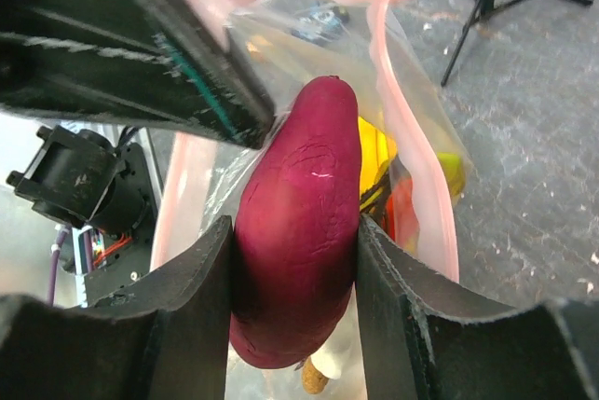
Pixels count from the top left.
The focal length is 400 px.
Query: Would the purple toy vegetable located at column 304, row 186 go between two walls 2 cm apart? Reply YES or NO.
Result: NO
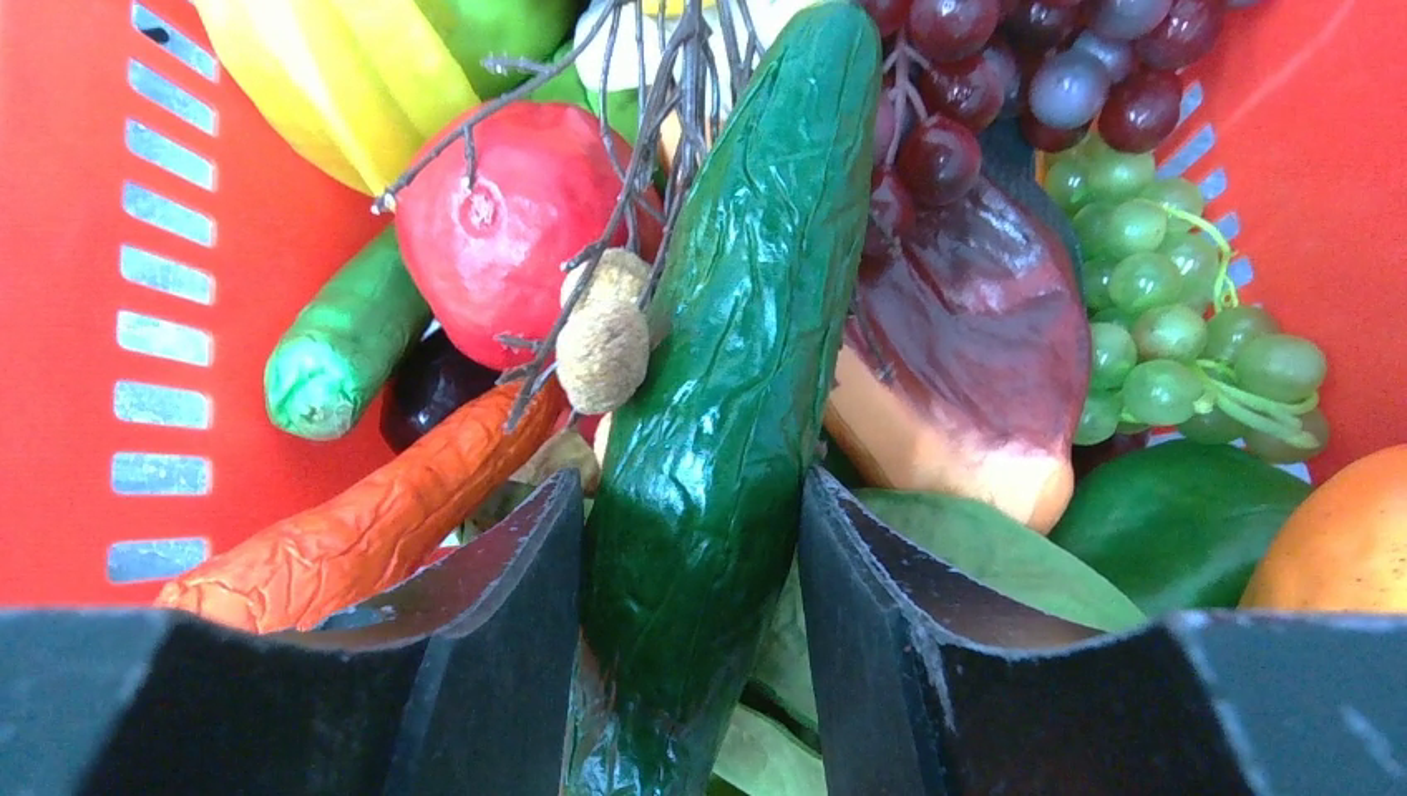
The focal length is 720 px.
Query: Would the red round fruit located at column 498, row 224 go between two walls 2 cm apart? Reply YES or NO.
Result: NO
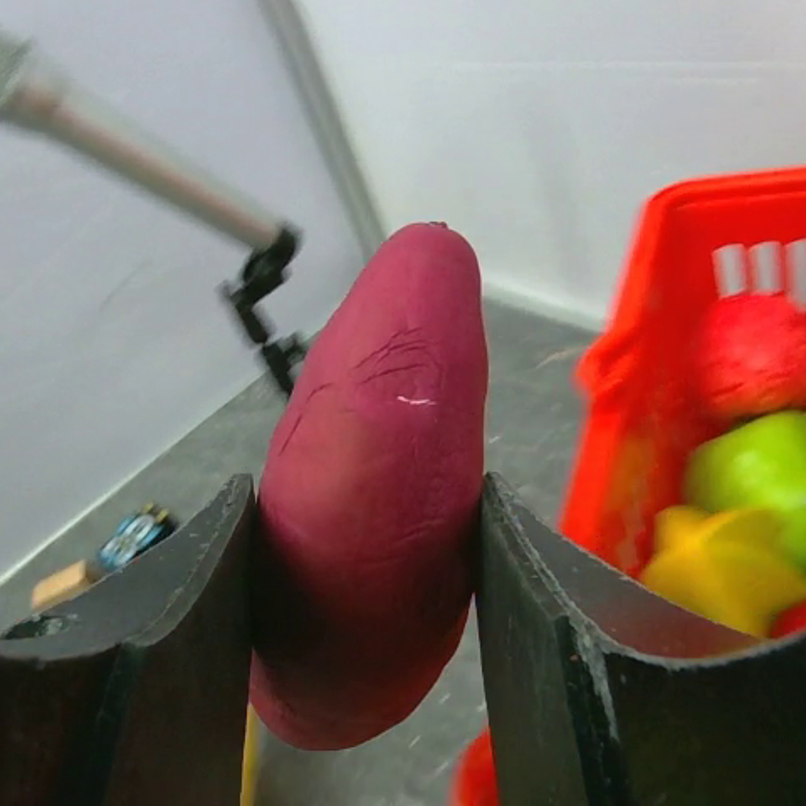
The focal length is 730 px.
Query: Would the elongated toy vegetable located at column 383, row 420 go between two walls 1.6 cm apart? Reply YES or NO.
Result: NO
